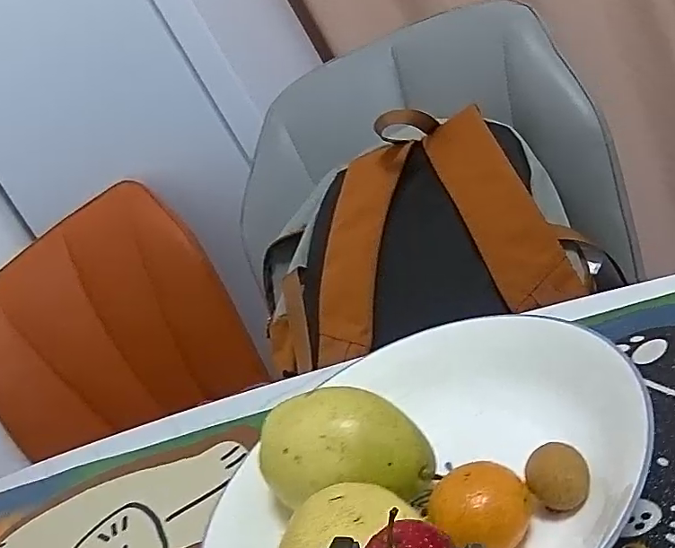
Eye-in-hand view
1. The surface at (x=284, y=274) vs the surface at (x=269, y=365): is the first one farther from the camera?
No.
2. Depth-wise, the surface at (x=312, y=135) or the surface at (x=139, y=314): which comes first? Tell me briefly.
It looks like the surface at (x=312, y=135) is nearer.
3. The surface at (x=543, y=87): how much farther than the surface at (x=235, y=544)? Tell me briefly.
That's about 35.1 cm.
4. how far between the surface at (x=269, y=365) and the surface at (x=284, y=274)
Tell me briefly.
Around 35.6 cm.
5. What depth would a depth sensor at the camera report for the surface at (x=12, y=153)? Tell me briefly.
Looks like 114.6 cm.
6. how far apart the surface at (x=312, y=135) and the surface at (x=12, y=153)
Tell me briefly.
It's about 66.4 cm.
